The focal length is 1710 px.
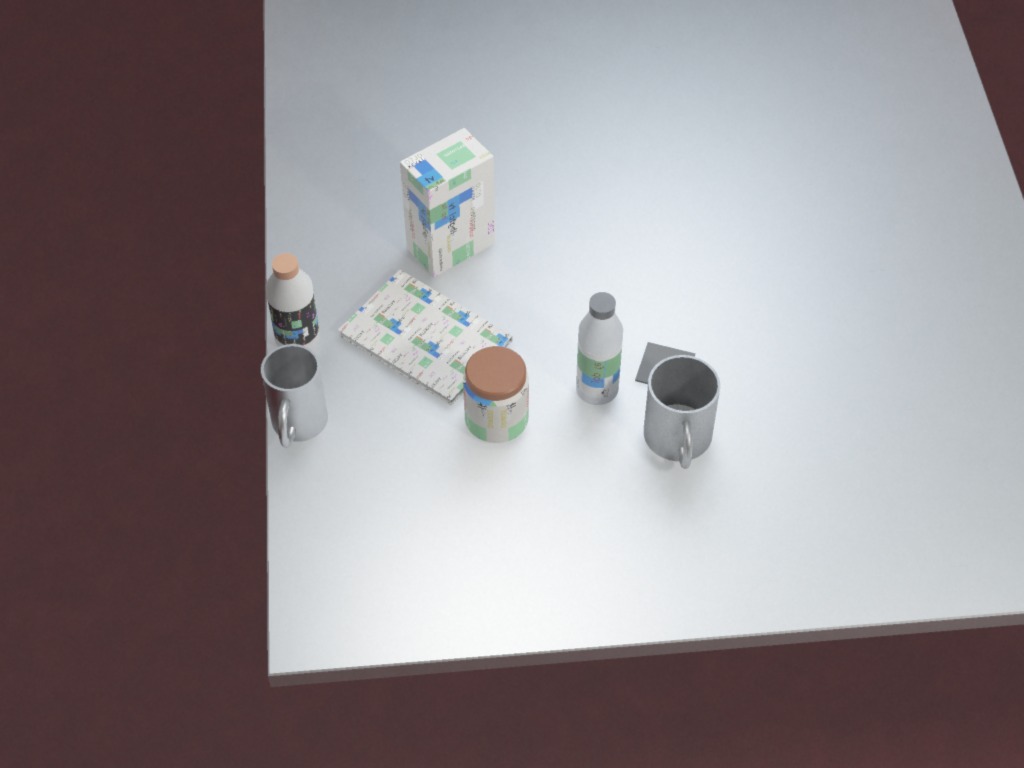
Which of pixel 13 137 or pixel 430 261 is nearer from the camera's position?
pixel 430 261

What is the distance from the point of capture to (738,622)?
1855mm

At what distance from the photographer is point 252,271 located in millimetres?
3367

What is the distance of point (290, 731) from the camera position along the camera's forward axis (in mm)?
2788

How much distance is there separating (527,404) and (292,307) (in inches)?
11.77

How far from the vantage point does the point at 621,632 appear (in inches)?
72.79

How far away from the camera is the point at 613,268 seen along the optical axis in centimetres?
215.2

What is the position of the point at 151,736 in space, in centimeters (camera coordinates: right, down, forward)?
(-58.8, 57.5, 278.4)

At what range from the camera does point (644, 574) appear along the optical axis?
74.46 inches

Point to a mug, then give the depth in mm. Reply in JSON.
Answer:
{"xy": [299, 404], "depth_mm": 1940}

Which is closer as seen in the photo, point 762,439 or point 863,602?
point 863,602

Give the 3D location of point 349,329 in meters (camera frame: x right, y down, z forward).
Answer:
(-0.198, -0.066, 2.082)

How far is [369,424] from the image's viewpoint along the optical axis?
2012 mm

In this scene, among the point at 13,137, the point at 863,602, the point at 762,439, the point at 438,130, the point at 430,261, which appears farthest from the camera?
the point at 13,137

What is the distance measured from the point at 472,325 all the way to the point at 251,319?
50.95 inches

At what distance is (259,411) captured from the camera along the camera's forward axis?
3.167 m

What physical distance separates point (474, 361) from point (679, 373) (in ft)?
0.782

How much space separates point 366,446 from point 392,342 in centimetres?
14.7
